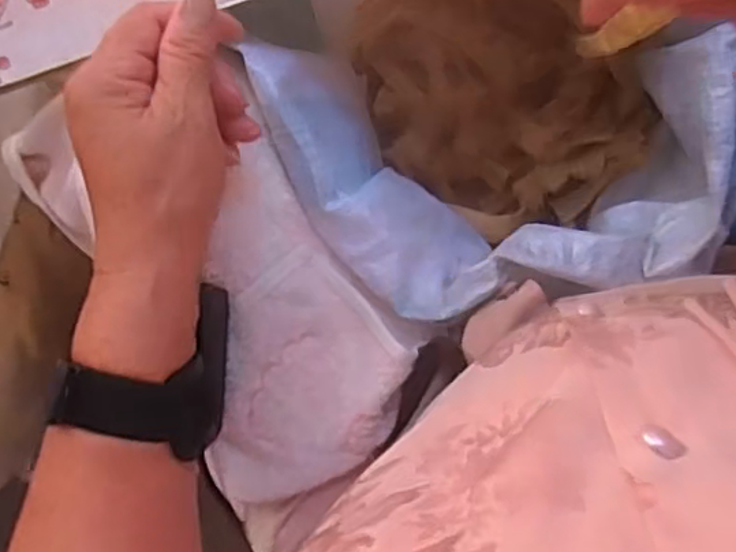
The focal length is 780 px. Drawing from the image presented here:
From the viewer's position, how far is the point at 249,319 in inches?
15.42

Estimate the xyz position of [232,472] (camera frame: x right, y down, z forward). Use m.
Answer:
(-0.066, 0.093, 0.417)

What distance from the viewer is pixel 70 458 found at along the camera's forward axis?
0.308m

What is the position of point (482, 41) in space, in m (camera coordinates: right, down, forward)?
(0.084, -0.173, 0.540)

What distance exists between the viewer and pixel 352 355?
395mm

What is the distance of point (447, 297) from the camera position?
1.378 ft

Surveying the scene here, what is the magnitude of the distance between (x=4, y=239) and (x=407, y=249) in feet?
0.994

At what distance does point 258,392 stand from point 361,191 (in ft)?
0.364

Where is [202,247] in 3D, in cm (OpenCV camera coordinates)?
(-6.6, -1.4, 32.2)

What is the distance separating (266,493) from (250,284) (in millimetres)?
104

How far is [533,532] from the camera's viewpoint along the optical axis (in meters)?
0.214

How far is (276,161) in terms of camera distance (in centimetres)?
39.3

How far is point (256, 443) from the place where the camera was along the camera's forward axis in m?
0.405

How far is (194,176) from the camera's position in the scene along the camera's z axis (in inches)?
12.29

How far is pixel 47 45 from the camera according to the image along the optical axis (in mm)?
371
